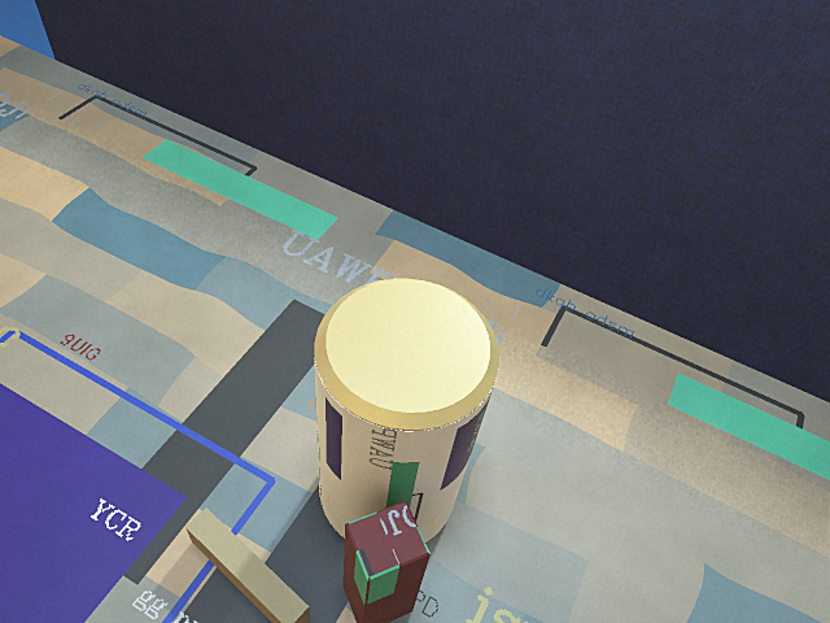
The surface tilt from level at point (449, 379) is 0°.
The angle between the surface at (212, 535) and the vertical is 90°.
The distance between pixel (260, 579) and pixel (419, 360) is 12.6 cm.
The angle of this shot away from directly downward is 40°.
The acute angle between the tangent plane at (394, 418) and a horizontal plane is 44°.
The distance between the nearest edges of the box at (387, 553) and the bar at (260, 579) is 1.8 cm.
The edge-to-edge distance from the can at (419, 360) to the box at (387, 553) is 0.4 cm.
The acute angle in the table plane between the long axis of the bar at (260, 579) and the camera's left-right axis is 39°.
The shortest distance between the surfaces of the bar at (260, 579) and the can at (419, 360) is 3.4 cm.
